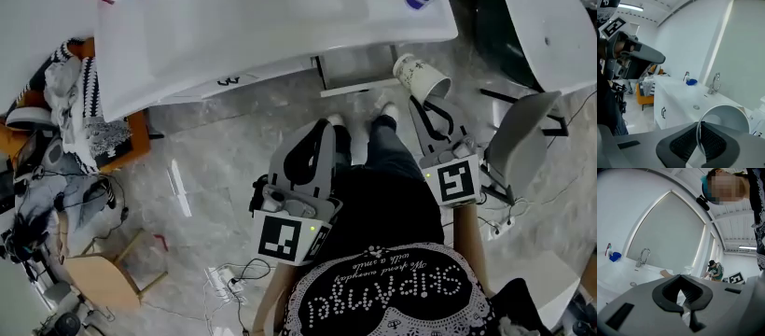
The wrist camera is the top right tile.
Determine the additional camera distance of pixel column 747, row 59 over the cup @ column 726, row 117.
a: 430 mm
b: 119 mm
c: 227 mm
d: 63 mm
a
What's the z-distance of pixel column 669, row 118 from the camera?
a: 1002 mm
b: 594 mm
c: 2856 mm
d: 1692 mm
b
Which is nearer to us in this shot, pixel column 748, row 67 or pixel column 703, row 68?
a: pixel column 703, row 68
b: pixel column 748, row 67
b
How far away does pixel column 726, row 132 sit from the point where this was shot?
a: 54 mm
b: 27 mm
a
